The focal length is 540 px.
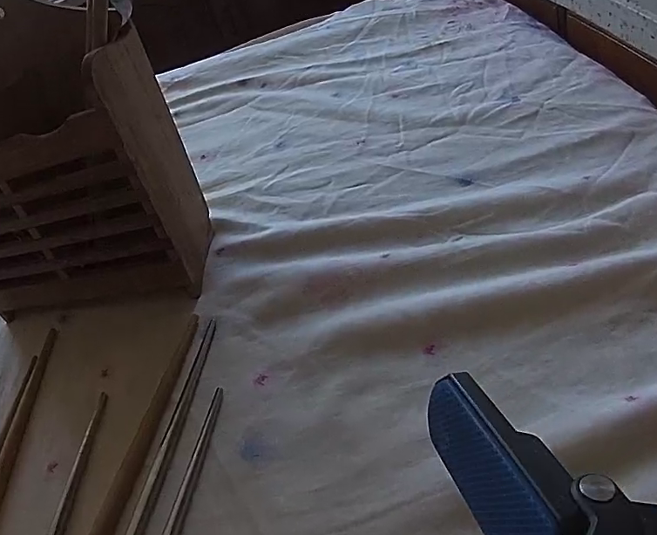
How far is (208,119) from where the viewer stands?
440mm

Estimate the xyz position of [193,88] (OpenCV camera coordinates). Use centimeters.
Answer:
(-12.9, -17.6, 49.6)

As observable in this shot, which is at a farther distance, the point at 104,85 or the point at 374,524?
the point at 104,85

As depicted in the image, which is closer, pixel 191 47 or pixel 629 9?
pixel 629 9

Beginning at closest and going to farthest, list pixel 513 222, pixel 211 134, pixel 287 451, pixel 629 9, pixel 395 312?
pixel 287 451
pixel 395 312
pixel 513 222
pixel 629 9
pixel 211 134

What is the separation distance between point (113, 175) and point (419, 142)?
0.197 meters

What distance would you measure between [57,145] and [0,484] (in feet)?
0.541

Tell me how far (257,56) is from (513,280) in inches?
14.77

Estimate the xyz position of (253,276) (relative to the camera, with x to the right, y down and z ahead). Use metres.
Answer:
(-0.039, 0.005, 0.282)

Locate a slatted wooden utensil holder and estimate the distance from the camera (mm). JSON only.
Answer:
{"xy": [64, 206], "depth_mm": 240}

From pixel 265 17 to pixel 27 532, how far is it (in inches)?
49.95

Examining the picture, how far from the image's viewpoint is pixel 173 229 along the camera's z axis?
26.3cm

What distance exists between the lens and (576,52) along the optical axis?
385mm

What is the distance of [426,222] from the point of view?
0.281 meters

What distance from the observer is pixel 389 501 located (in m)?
0.181

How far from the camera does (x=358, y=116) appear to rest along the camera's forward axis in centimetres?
37.8

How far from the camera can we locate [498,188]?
286 mm

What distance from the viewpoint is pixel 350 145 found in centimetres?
35.5
